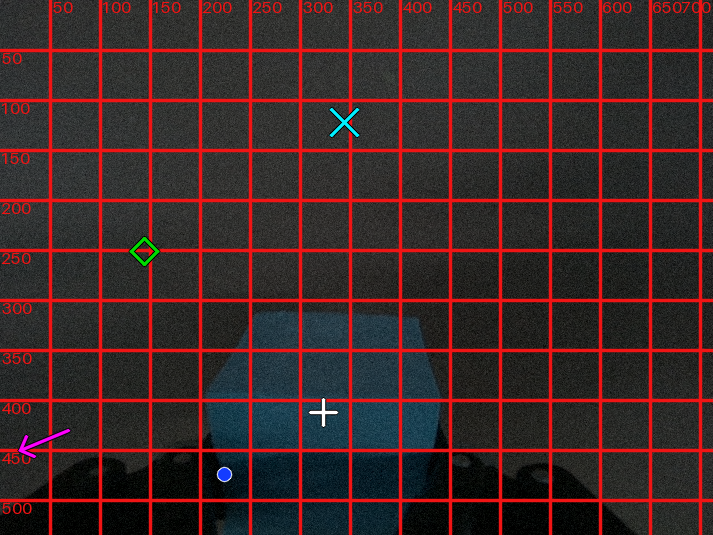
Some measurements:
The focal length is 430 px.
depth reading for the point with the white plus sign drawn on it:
11.1 centimeters
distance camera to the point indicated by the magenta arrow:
25.5 centimeters
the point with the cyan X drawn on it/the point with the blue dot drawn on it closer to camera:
the point with the blue dot drawn on it
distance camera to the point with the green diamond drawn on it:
24.3 centimeters
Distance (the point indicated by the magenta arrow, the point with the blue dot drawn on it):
21.7 centimeters
